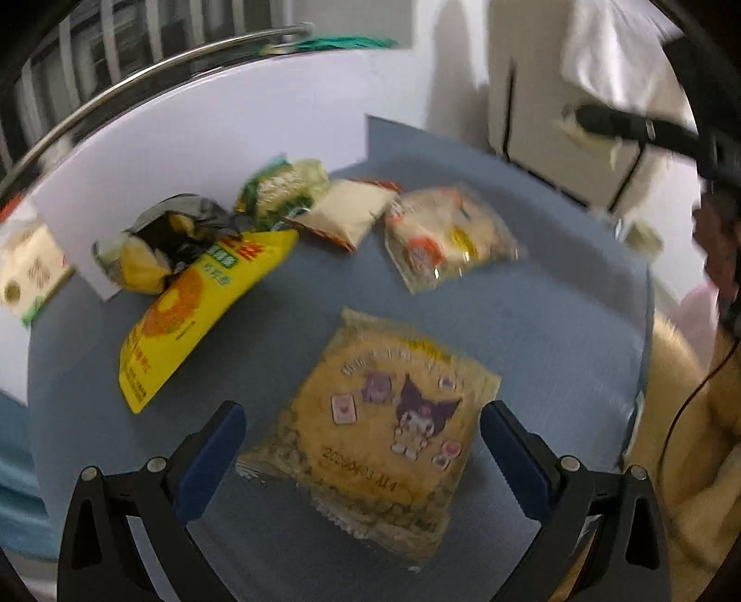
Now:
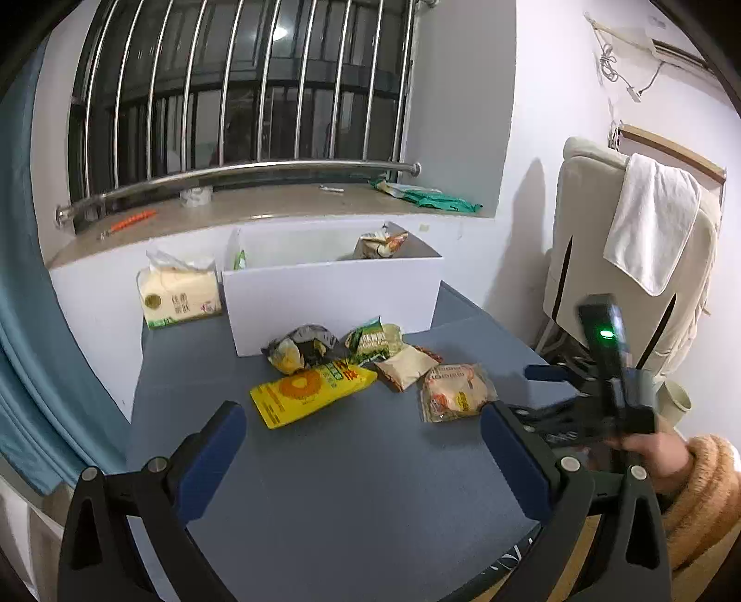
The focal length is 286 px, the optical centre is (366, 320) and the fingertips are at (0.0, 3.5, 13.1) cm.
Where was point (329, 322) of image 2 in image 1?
[207, 187]
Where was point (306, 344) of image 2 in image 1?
[155, 227]
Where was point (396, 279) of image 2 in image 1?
[297, 99]
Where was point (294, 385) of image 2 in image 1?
[160, 310]
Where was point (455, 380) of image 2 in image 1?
[437, 210]
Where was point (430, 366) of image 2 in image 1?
[387, 199]
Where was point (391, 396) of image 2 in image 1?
[335, 264]
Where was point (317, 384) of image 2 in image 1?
[195, 290]
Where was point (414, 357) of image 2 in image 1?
[355, 193]
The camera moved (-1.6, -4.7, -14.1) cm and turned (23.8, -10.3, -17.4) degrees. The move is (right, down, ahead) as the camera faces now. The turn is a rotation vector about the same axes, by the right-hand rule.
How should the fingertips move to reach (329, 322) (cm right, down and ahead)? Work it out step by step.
Match in image 1: (207, 187)
Lens distortion: too large to triangulate
Estimated depth ≈ 36.4 cm
Right of the camera = (x - centre x) · depth / focal length = (329 - 366) · 36.4 / 286 = -4.7 cm
Down from the camera = (y - centre y) · depth / focal length = (322 - 320) · 36.4 / 286 = 0.3 cm
Offset = (right, down, depth) - fingertips = (-4.7, 0.3, 36.4) - (0.0, 3.5, 13.1) = (-4.7, -3.2, 23.3) cm
Between the fingers? no
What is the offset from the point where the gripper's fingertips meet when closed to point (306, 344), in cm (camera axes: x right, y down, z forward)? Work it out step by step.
Match in image 1: (155, 227)
Lens distortion: too large to triangulate
Estimated depth ≈ 29.1 cm
Right of the camera = (x - centre x) · depth / focal length = (306 - 366) · 29.1 / 286 = -6.1 cm
Down from the camera = (y - centre y) · depth / focal length = (344 - 320) · 29.1 / 286 = 2.4 cm
Offset = (right, down, depth) - fingertips = (-6.1, 2.4, 29.1) - (0.0, 3.5, 13.1) = (-6.1, -1.1, 16.0) cm
Between the fingers? no
